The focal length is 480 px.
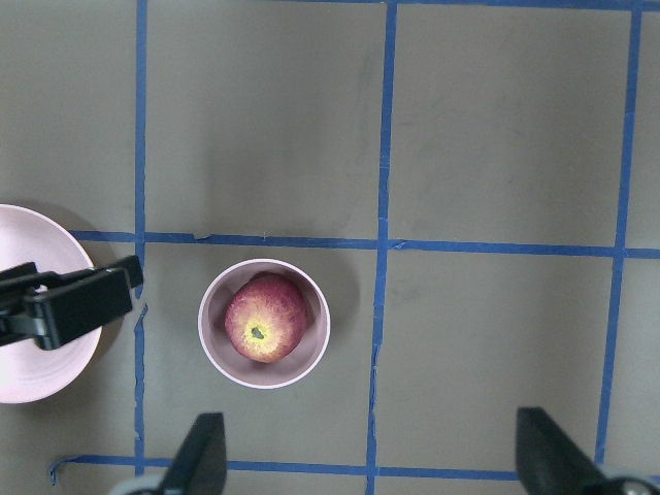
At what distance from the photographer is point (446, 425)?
488 mm

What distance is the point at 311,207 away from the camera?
1.556 ft

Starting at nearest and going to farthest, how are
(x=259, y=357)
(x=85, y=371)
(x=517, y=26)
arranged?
(x=259, y=357) → (x=517, y=26) → (x=85, y=371)

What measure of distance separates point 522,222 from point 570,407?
7.71 inches

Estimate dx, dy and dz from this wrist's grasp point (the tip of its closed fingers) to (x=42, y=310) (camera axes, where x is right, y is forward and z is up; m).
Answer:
(-0.175, 0.109, 0.023)

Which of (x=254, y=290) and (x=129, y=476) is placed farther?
(x=129, y=476)

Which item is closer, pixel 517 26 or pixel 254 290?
pixel 254 290

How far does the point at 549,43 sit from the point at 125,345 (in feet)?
1.684

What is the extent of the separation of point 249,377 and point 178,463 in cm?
33.4

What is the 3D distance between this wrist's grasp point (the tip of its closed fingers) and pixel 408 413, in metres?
0.352

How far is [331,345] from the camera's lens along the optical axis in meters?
0.486

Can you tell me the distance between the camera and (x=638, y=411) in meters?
0.484

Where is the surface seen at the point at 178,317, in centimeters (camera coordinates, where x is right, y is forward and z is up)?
(-15.5, 48.6, -6.9)

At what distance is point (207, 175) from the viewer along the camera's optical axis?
47.3 cm

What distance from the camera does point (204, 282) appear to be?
483mm

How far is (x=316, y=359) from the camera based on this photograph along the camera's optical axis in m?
0.431

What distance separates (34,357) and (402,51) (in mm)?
478

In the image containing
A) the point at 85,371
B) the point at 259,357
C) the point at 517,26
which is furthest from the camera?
the point at 85,371

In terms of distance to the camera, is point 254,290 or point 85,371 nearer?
point 254,290

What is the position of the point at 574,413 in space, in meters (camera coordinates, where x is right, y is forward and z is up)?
(0.247, 0.485, -0.166)

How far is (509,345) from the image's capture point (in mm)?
479

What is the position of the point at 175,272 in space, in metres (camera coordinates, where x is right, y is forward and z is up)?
(-0.157, 0.482, -0.024)

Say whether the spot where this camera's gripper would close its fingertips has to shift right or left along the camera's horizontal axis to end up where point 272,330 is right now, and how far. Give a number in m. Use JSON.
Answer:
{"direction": "left", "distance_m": 0.063}

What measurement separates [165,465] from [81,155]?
0.328 metres

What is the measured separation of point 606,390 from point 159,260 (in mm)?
470

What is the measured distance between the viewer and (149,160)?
47.3 centimetres

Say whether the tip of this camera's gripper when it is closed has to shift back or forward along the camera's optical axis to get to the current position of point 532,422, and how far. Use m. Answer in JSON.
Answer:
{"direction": "back", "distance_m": 0.024}
